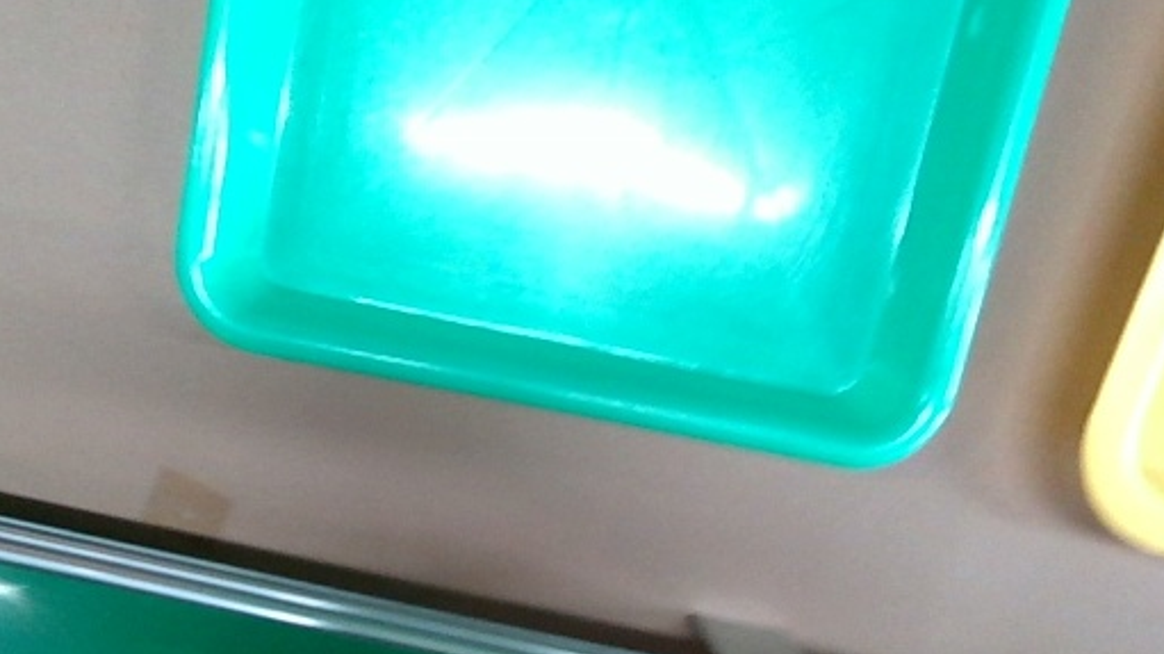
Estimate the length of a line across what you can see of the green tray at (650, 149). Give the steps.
Physical span: about 25.2 cm
Edge pixels: (205, 57), (1017, 173)
Span in the image = sqrt((1017 - 205)^2 + (173 - 57)^2) = 820 px
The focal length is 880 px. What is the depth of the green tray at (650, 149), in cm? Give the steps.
Distance from the camera = focal length * physical span / span in the image = 880 * 25.2 / 820 = 27.0 cm
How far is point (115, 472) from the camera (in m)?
0.32
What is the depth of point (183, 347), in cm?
31.2
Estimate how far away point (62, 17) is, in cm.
29.4
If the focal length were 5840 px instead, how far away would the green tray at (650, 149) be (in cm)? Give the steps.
Distance from the camera = focal length * physical span / span in the image = 5840 * 25.2 / 820 = 179.5 cm
